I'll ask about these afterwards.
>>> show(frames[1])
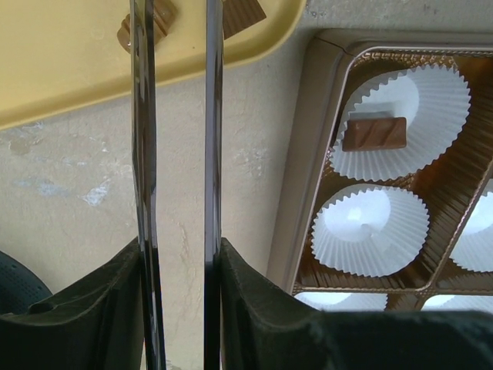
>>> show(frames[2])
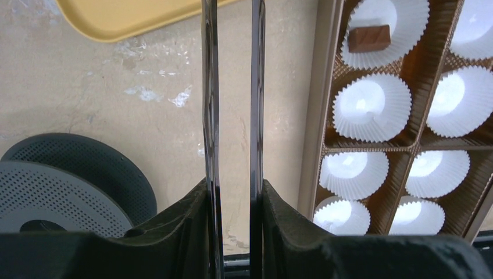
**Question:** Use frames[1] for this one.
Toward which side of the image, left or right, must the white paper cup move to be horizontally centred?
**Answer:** left

